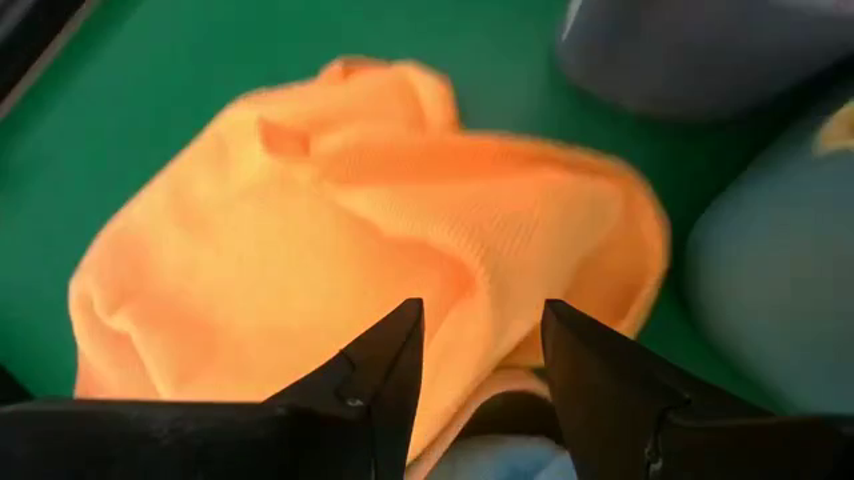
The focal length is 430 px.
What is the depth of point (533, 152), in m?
0.17
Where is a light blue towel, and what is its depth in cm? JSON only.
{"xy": [490, 458], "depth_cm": 17.5}
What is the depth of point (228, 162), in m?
0.20
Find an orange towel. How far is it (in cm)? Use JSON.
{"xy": [336, 207], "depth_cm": 19.6}
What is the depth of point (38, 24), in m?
0.22
